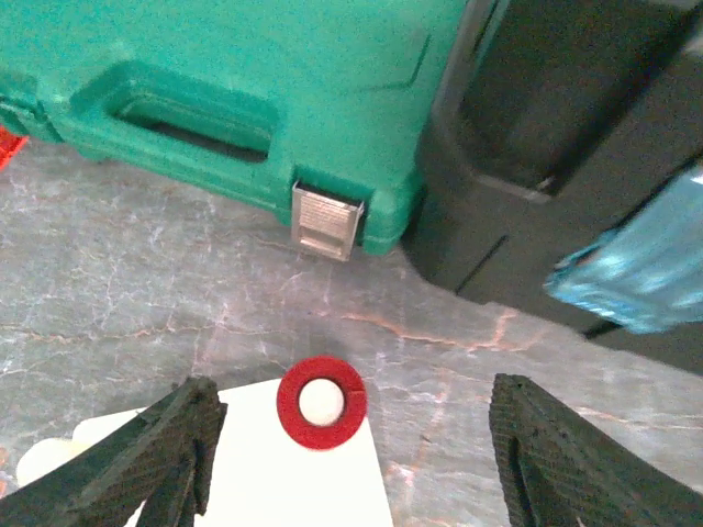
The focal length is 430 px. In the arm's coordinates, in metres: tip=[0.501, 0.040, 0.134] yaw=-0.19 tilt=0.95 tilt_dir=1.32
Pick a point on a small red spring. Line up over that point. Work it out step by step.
Small red spring: at (321, 403)
Spot straight below the gripper: (351, 442)
Error right in the image ~ -0.009 m
Error up in the image ~ 0.011 m
Image right, in the arm's axes = (cos(yaw), sin(yaw)) = (cos(-0.19), sin(-0.19)) = (0.982, -0.189)
Image up, in the arm's axes = (-sin(yaw), cos(yaw)) = (0.189, 0.982)
Move = error right * image right + error up * image up = -0.009 * (0.982, -0.189) + 0.011 * (0.189, 0.982) = (-0.007, 0.013) m
Goal = tip + move = (0.501, 0.040) + (-0.007, 0.013) = (0.494, 0.053) m
Distance to move = sqrt((-0.007)**2 + 0.013**2) = 0.015 m
Already lined up (within 0.02 m)? 0.015 < 0.02, so yes
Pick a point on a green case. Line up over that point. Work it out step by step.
Green case: at (220, 66)
Spot straight below the gripper: (351, 442)
Error right in the image ~ -0.066 m
Error up in the image ~ 0.176 m
Image right, in the arm's axes = (cos(yaw), sin(yaw)) = (cos(-0.19), sin(-0.19)) = (0.982, -0.189)
Image up, in the arm's axes = (-sin(yaw), cos(yaw)) = (0.189, 0.982)
Move = error right * image right + error up * image up = -0.066 * (0.982, -0.189) + 0.176 * (0.189, 0.982) = (-0.032, 0.185) m
Goal = tip + move = (0.501, 0.040) + (-0.032, 0.185) = (0.469, 0.225) m
Distance to move = sqrt((-0.032)**2 + 0.185**2) = 0.188 m
Already lined up (within 0.02 m)? 0.188 >= 0.02, so no
